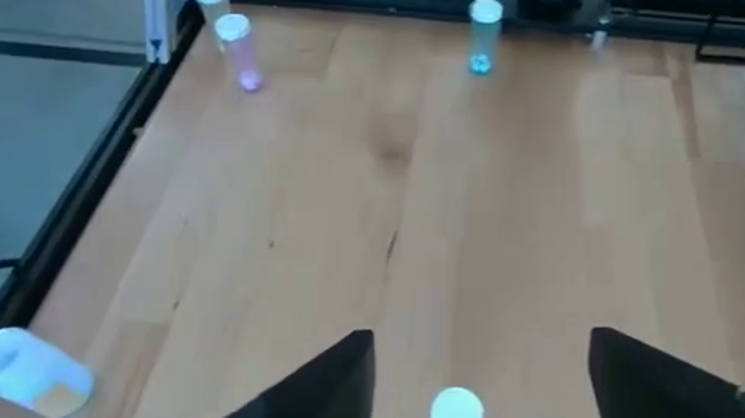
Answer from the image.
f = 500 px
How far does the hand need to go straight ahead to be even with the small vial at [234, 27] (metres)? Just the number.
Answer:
0.365
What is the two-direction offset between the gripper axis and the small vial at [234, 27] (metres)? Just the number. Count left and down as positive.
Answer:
[0.189, -0.095]
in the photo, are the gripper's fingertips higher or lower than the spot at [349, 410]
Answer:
higher
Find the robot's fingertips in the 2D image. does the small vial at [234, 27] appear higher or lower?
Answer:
higher
